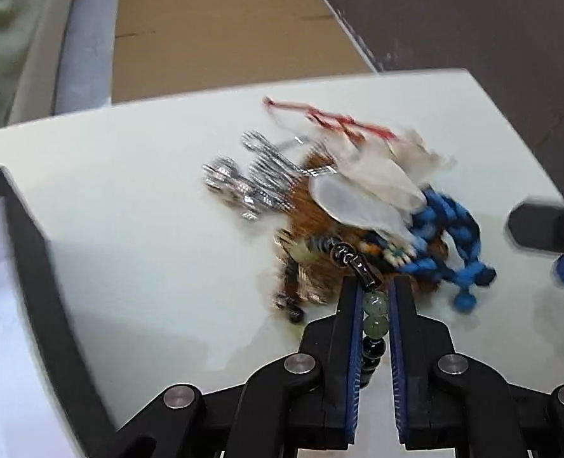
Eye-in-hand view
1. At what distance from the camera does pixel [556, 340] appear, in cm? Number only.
17.9
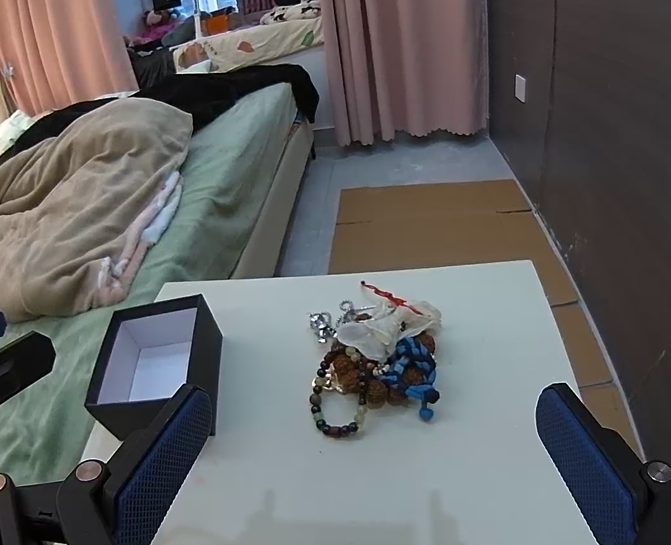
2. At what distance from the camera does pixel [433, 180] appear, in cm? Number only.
144.5
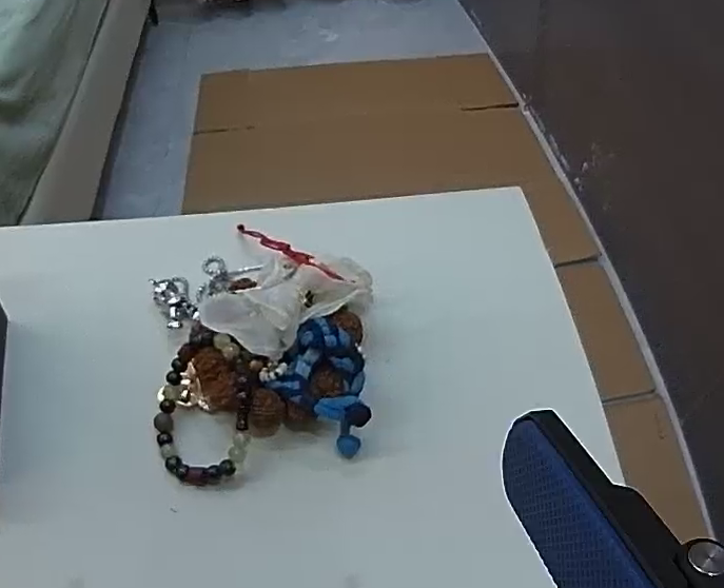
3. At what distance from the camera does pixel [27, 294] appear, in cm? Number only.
35.9
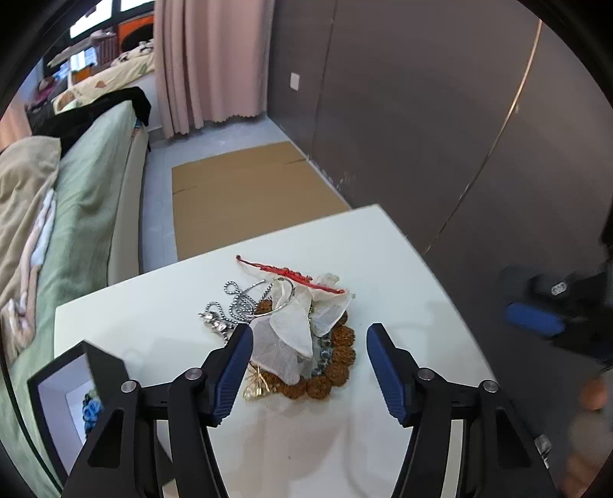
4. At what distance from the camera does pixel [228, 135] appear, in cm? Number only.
123.2
